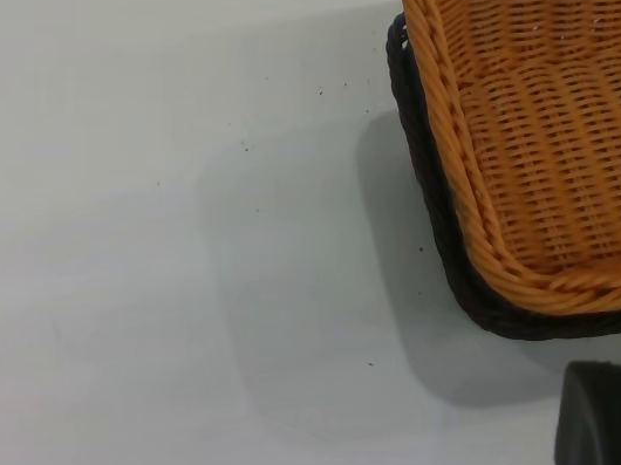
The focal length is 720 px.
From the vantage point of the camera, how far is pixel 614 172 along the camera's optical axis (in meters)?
0.397

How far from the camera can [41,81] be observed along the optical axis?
0.502 m

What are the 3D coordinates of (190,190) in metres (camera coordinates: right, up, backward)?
(-0.077, 0.027, -0.465)

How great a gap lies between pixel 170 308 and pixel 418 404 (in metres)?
0.155

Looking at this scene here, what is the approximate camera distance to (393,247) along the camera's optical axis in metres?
0.447

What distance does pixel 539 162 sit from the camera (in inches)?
15.87

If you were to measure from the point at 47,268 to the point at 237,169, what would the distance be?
13.0 cm

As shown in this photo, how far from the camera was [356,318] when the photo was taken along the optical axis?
1.396 ft

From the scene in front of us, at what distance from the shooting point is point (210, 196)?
463 mm

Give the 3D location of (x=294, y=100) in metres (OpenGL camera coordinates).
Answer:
(-0.011, 0.091, -0.499)

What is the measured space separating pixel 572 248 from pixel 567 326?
6.9 centimetres

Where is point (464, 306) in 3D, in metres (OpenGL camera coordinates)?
(0.073, -0.035, -0.337)

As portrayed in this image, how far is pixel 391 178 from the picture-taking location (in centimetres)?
47.0

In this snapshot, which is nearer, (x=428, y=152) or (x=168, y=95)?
(x=428, y=152)

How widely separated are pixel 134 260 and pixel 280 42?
193mm

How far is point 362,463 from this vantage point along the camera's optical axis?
387 mm

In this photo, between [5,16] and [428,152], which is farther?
[5,16]

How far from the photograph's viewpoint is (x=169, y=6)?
535 mm

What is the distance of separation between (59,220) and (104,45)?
14.1cm

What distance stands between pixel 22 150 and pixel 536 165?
321 millimetres
